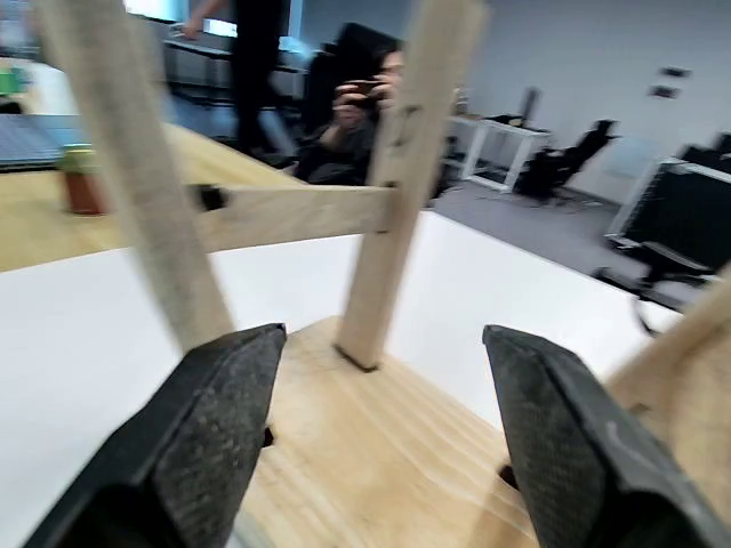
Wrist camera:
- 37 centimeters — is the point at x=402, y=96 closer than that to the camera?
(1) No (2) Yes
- 2
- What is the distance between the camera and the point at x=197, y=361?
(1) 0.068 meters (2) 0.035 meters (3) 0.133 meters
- 1
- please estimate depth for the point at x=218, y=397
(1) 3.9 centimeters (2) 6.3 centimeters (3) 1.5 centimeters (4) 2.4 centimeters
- 2
